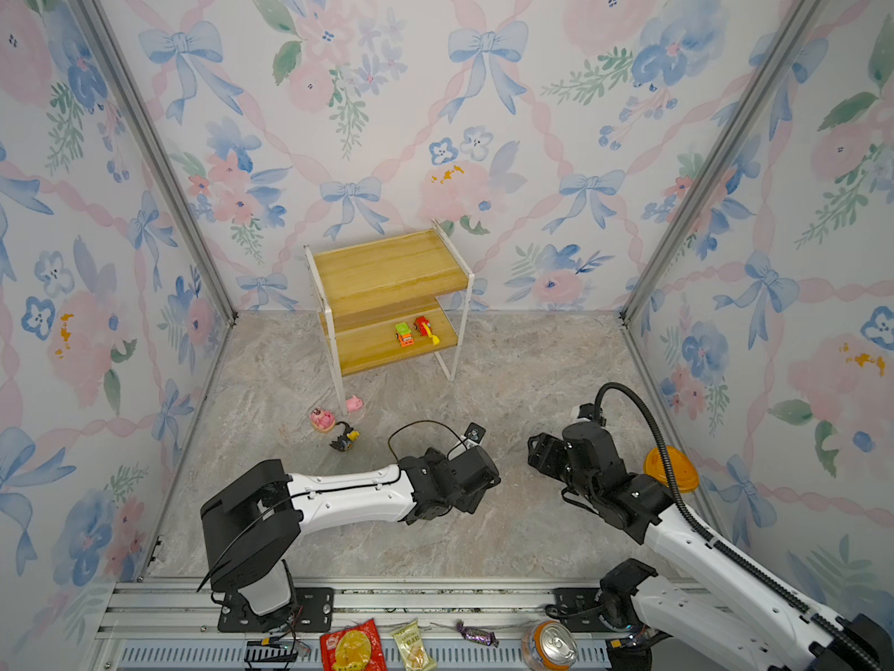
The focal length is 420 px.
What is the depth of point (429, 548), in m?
0.83
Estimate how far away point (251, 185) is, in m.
0.96
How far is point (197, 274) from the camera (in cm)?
110.1
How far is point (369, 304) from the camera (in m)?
0.79
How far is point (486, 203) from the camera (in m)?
1.01
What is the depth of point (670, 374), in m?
1.09
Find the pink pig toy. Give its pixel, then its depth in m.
(353, 403), 1.015 m
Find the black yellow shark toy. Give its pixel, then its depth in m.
(346, 439), 0.946 m
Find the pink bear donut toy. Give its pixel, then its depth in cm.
(322, 420), 97.7 cm
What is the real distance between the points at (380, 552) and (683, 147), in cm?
105.9
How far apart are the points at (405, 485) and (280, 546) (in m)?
0.20
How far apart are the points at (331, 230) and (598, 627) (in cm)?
101.2
